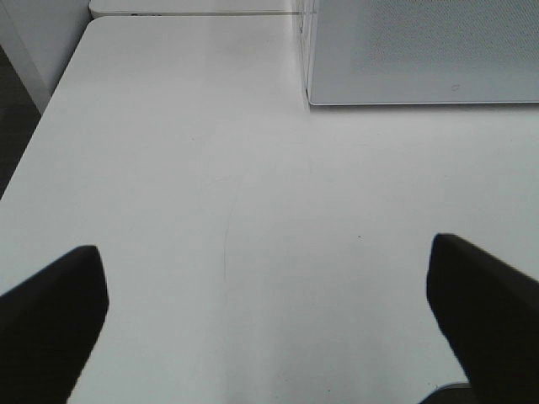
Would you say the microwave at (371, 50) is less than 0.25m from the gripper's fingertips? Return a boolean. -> false
